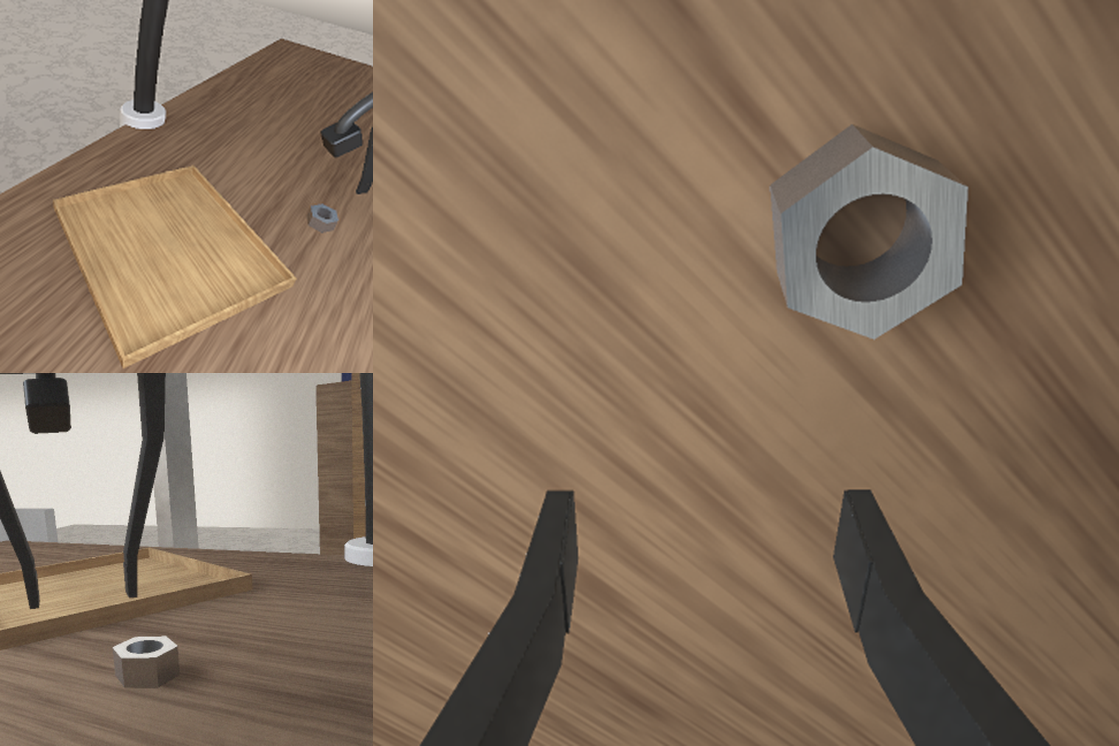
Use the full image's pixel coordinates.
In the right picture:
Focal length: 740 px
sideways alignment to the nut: right by 0.046 m
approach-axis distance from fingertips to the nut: 0.055 m
